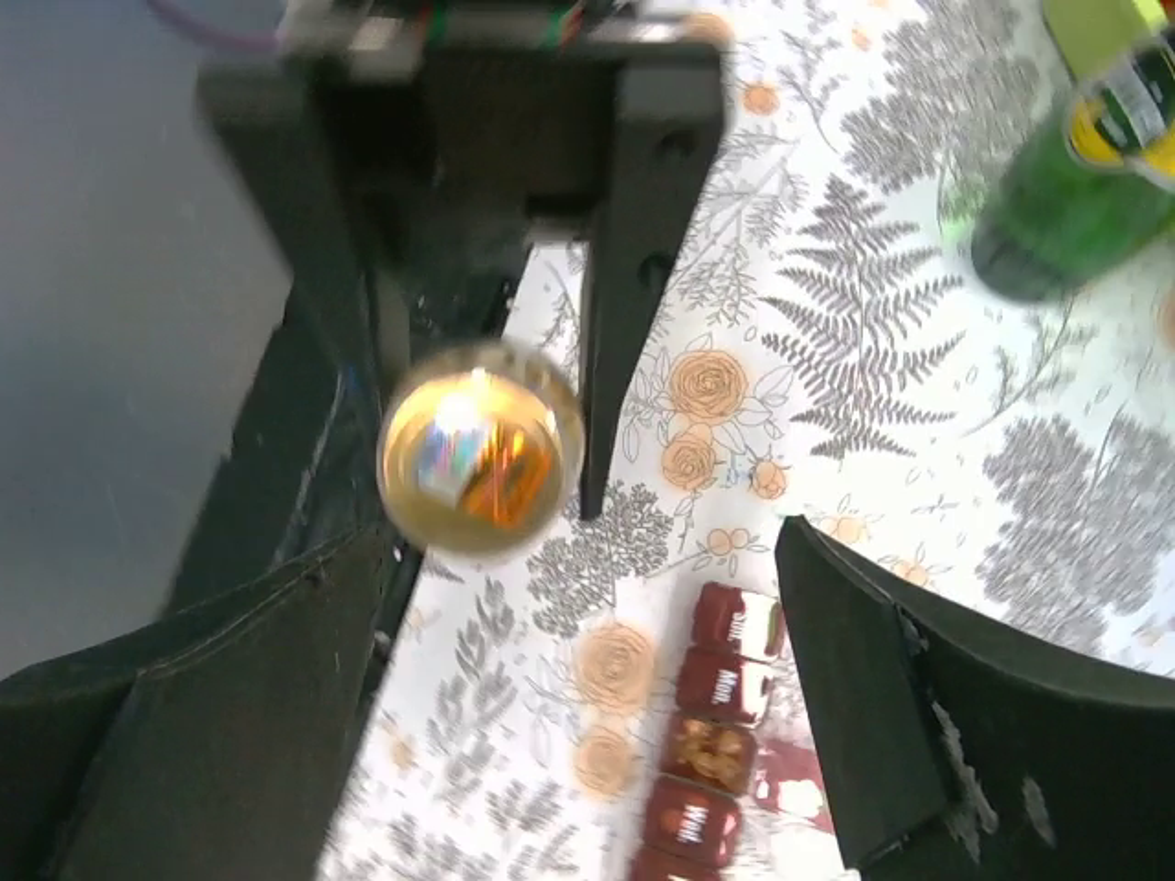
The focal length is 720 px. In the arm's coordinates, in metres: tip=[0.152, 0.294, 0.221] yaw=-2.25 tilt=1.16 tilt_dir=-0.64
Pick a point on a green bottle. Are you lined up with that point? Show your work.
Green bottle: pixel (1084, 197)
Spot straight below the gripper: (622, 609)
Gap right in the image ≈ 0.186 m
Gap up in the image ≈ 0.149 m
Image right, in the arm's axes = (cos(yaw), sin(yaw)) = (cos(-2.25), sin(-2.25)) = (-0.628, -0.778)
Image up, in the arm's axes = (-sin(yaw), cos(yaw)) = (0.778, -0.628)
Move = gap right × image right + gap up × image up = 0.186 × (-0.628, -0.778) + 0.149 × (0.778, -0.628) = (-0.001, -0.238) m
Goal = tip + move = (0.152, 0.294) + (-0.001, -0.238) = (0.151, 0.056) m
Length of the move = √((-0.001)² + (-0.238)²) = 0.238 m
Lined up (within 0.02 m)? 0.238 ≥ 0.02, so no
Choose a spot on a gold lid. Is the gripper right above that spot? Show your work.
Gold lid: pixel (480, 463)
Spot straight below the gripper: (622, 609)
Gap right in the image ≈ -0.020 m
Gap up in the image ≈ 0.015 m
Image right, in the arm's axes = (cos(yaw), sin(yaw)) = (cos(-2.25), sin(-2.25)) = (-0.628, -0.778)
Image up, in the arm's axes = (-sin(yaw), cos(yaw)) = (0.778, -0.628)
Move = gap right × image right + gap up × image up = -0.020 × (-0.628, -0.778) + 0.015 × (0.778, -0.628) = (0.024, 0.006) m
Goal = tip + move = (0.152, 0.294) + (0.024, 0.006) = (0.176, 0.300) m
Length of the move = √(0.024² + 0.006²) = 0.025 m
Lined up (within 0.02 m)? 0.025 ≥ 0.02, so no
